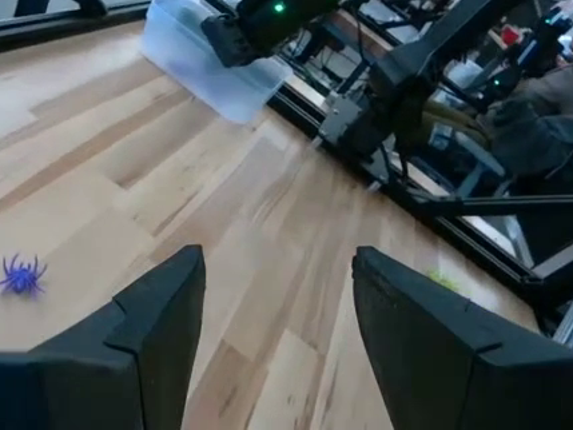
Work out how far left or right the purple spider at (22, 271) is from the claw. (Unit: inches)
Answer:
Left: 6.0in.
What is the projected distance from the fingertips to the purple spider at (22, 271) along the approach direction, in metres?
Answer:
0.146m.
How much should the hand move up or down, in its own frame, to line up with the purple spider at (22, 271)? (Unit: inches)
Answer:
Down: 3.4in.
